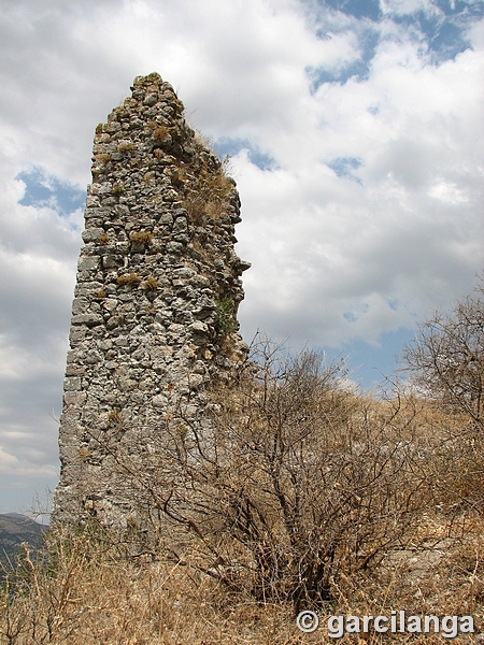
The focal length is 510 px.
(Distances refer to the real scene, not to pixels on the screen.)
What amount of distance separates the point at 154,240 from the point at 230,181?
1860 mm

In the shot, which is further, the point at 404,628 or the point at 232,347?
the point at 232,347

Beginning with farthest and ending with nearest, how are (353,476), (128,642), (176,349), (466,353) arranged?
(466,353)
(176,349)
(353,476)
(128,642)

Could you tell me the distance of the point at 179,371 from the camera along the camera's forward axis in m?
5.82

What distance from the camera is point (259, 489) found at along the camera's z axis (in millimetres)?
3893

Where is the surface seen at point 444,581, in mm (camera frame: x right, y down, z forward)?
(1436, 1833, 3604)

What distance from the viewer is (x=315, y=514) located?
358 centimetres

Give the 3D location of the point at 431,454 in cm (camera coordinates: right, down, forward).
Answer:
(192, 134, 516)

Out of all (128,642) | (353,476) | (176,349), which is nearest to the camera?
(128,642)

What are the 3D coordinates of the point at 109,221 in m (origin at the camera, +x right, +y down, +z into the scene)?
(-1.72, -1.30, 6.60)

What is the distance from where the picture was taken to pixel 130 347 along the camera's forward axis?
6051 millimetres

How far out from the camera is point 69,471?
5723mm

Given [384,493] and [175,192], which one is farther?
[175,192]

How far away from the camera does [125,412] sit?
584 cm

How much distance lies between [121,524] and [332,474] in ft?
9.35

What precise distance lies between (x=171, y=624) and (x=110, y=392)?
2970 millimetres

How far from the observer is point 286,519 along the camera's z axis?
3668 mm

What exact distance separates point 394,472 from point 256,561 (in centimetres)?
124

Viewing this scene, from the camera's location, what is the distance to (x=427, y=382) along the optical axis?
8.16 metres

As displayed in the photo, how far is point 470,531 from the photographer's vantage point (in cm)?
414

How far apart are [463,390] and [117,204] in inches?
203

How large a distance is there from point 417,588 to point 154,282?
423 cm

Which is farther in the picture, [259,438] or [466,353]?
[466,353]
